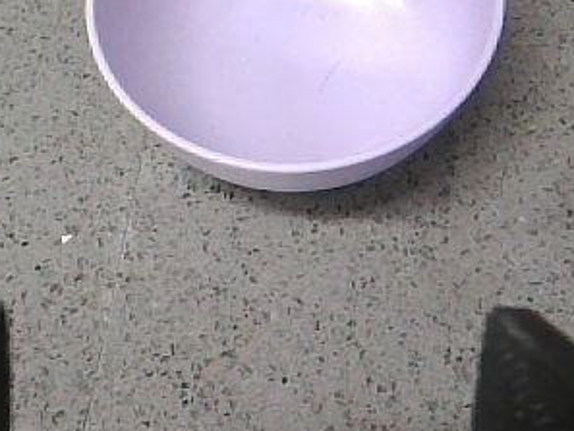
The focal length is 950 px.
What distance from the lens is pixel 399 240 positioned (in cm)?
32.9

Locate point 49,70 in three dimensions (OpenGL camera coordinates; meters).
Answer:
(-0.092, 0.056, -0.363)

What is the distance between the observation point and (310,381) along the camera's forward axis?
311 mm

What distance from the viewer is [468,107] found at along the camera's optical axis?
13.74 inches

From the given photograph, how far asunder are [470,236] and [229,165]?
0.313ft

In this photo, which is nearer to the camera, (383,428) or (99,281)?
(383,428)

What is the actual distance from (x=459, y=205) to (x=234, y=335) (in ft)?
0.292

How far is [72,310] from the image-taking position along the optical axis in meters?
0.323

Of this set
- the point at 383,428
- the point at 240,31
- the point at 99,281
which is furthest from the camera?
the point at 240,31

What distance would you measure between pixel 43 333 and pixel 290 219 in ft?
0.300

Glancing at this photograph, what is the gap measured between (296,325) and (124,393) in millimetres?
59

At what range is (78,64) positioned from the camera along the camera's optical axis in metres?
0.363

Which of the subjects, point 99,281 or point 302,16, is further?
point 302,16

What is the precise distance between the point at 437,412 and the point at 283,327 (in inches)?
2.17

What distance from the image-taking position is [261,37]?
13.84 inches

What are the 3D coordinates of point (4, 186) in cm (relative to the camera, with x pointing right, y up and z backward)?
(-10.2, 1.0, -34.3)

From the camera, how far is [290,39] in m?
0.351

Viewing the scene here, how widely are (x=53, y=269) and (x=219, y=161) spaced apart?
86mm

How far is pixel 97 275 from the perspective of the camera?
0.328 metres

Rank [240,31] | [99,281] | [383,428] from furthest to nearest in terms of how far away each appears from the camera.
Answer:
[240,31]
[99,281]
[383,428]

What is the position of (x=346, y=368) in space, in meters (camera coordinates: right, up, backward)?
(0.019, -0.049, -0.313)

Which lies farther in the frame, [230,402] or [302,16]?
[302,16]

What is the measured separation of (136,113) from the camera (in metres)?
0.287
